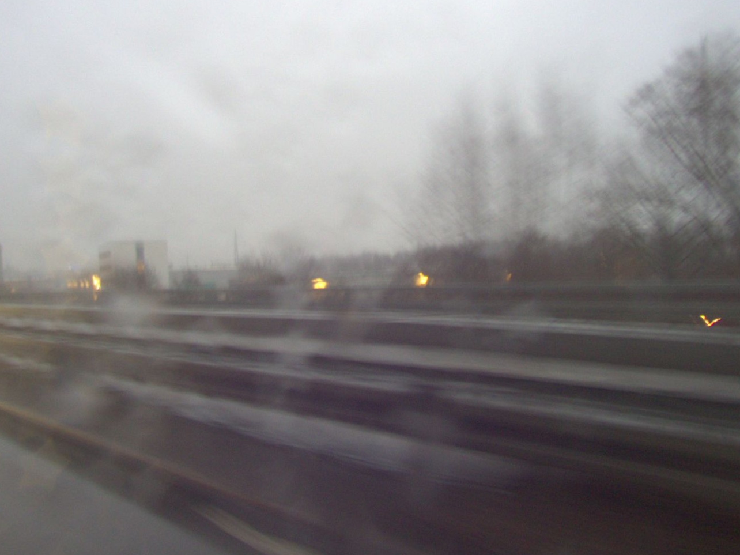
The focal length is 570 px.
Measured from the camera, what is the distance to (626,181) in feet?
68.4

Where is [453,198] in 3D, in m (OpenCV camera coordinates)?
(2.97, -2.76, 20.98)

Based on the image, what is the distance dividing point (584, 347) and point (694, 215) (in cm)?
3616

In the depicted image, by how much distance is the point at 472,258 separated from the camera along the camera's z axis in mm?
21963

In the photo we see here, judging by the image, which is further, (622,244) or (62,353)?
(622,244)

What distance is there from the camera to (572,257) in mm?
21868

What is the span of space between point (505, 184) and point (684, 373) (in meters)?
19.3

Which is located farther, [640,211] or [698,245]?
[698,245]

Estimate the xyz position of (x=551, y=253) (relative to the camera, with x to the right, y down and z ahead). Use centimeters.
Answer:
(640, -83, 2096)

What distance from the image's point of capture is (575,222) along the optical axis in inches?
852

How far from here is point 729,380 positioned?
287cm

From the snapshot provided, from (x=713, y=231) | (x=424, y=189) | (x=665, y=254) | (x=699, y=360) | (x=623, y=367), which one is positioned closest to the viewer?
(x=699, y=360)

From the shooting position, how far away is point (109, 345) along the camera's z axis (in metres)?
7.84

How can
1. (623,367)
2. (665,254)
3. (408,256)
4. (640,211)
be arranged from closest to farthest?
1. (623,367)
2. (640,211)
3. (408,256)
4. (665,254)

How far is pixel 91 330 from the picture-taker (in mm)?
7147

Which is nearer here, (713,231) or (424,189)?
(424,189)

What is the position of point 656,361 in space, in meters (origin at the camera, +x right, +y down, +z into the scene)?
(1.42, 0.41, 2.98)

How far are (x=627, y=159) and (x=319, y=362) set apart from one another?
1530cm

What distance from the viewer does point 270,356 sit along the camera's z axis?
11.5 metres

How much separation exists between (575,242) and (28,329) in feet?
64.3

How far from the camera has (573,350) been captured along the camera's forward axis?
128 inches

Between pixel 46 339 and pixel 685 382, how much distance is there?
8709 millimetres

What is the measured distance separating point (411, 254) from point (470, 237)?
2.48 meters
